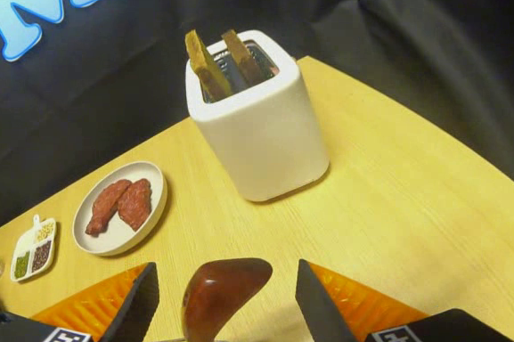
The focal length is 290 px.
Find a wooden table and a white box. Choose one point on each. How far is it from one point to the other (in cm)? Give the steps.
Wooden table: at (438, 223), depth ≈ 21.0 cm
White box: at (260, 126), depth ≈ 24.7 cm
Difference across the image ≈ 20.4 cm
Depth difference = 24.7 - 21.0 = 3.7 cm
Distance = √(difference across the image² + depth difference²) = √(20.4² + 3.7²) = 20.7 cm
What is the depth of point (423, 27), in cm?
46.8
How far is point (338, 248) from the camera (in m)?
0.249
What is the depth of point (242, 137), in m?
0.254
